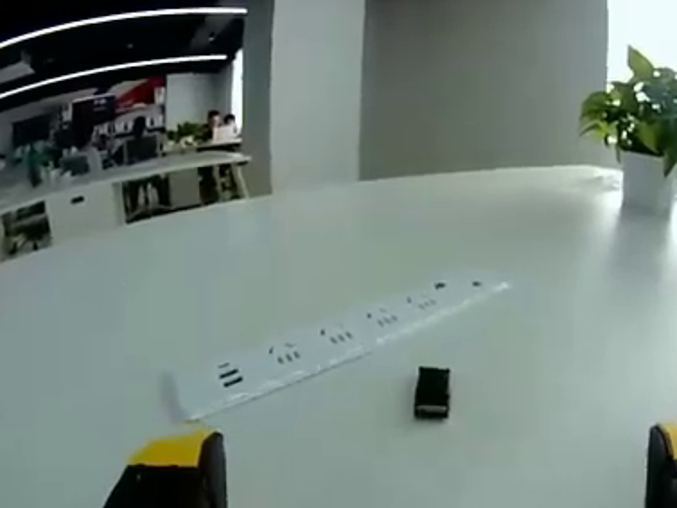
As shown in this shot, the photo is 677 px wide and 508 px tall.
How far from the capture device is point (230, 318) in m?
0.310

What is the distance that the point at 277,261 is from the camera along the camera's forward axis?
428 millimetres

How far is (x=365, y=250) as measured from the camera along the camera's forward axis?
1.463 feet

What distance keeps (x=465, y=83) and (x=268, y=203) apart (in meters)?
2.339

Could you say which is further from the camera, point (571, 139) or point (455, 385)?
point (571, 139)

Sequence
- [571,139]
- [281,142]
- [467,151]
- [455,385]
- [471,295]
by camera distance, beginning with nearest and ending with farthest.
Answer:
[455,385] < [471,295] < [571,139] < [281,142] < [467,151]

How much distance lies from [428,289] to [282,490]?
0.231 meters

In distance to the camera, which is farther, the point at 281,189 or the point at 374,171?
the point at 374,171

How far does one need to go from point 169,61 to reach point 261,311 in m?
6.324

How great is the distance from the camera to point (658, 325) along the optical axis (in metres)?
0.232

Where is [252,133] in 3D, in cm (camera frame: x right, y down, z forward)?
(-64.6, -84.6, 260.1)

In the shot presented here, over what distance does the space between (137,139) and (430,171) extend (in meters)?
2.910

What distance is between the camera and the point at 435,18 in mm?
2531

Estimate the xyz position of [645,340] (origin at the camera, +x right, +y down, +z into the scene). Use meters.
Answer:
(0.232, 0.068, 0.218)

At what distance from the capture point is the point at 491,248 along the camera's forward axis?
0.430 metres

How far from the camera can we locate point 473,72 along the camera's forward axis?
2398mm

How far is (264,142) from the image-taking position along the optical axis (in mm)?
2442

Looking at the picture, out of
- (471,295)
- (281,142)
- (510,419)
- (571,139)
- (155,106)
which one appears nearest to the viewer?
(510,419)

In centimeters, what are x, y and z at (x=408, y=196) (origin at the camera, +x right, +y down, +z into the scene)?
(13.5, -11.3, 73.2)

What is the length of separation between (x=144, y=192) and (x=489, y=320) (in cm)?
464.1

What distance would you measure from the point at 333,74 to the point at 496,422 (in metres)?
2.564

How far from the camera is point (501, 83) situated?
7.330ft

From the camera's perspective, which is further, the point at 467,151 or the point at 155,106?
the point at 155,106
